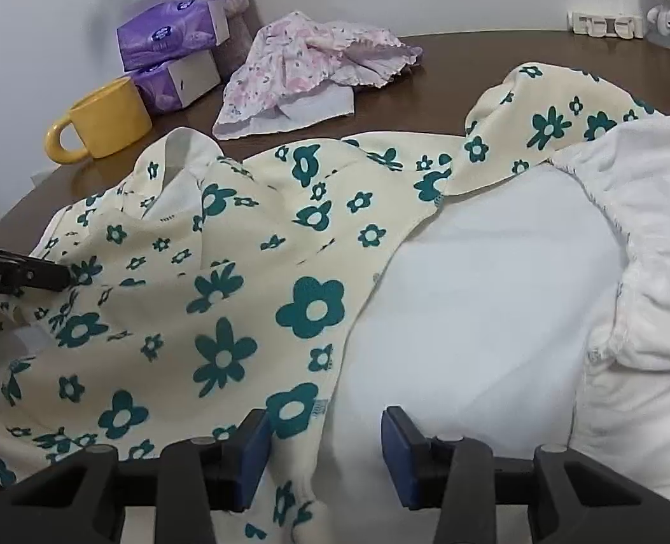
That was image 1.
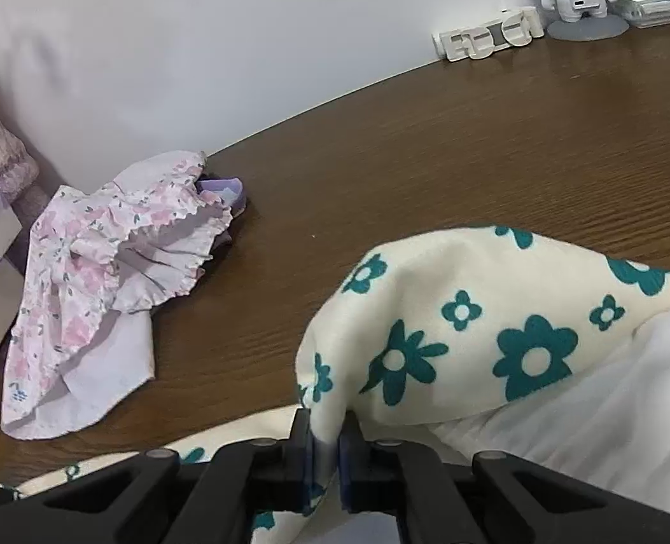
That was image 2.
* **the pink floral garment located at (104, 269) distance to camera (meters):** 0.28
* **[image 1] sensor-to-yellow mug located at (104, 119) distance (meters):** 0.53
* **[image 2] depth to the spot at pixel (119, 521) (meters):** 0.06
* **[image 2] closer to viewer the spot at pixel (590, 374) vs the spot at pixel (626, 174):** spot at pixel (590, 374)
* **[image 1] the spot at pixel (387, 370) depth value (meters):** 0.18
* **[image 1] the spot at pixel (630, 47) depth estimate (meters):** 0.47
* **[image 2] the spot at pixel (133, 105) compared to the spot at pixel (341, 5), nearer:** spot at pixel (341, 5)
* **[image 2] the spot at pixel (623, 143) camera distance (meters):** 0.23
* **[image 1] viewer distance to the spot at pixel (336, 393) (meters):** 0.17
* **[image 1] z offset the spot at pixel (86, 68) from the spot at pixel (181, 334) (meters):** 0.69
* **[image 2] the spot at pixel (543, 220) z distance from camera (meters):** 0.21
